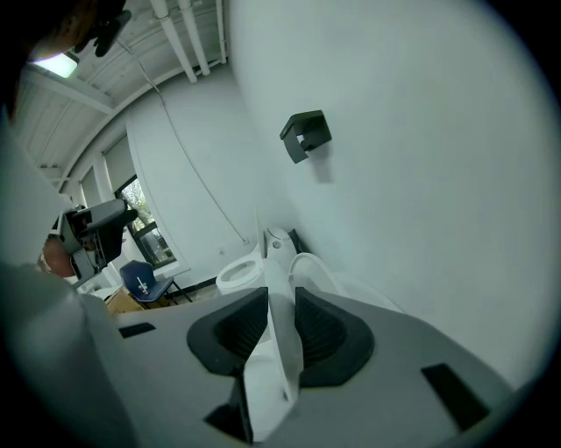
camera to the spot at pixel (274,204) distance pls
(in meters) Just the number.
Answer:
1.5
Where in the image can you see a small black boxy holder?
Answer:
(306,134)
